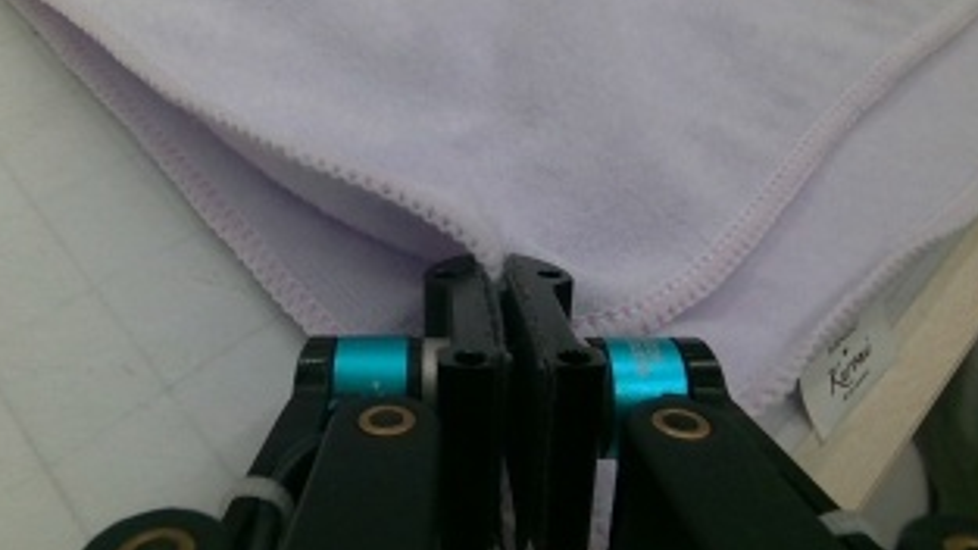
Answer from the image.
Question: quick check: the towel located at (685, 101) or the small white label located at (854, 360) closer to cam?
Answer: It looks like the small white label is nearer.

